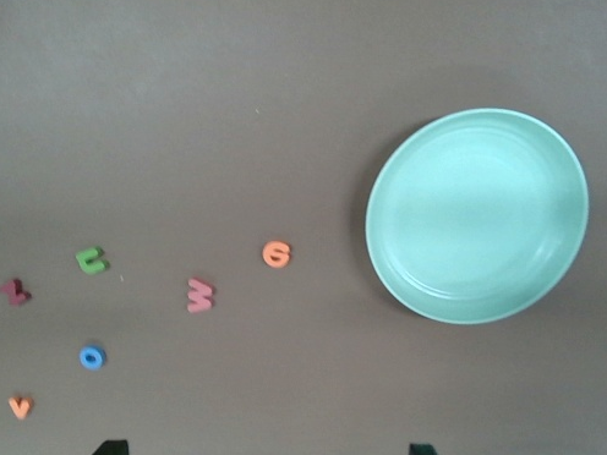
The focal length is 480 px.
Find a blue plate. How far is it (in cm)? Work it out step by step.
Pixel: (479, 207)
Endpoints: (396, 296), (558, 135)
Size in pixels = √((558 − 396)² + (296 − 135)²) = 228 px
True size ≈ 19.8 cm
Depth = focal length × true size / size in pixels = 480 × 19.8 / 228 = 41.7 cm
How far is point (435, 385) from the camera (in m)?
0.52
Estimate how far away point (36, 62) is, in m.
0.42
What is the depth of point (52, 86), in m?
0.42
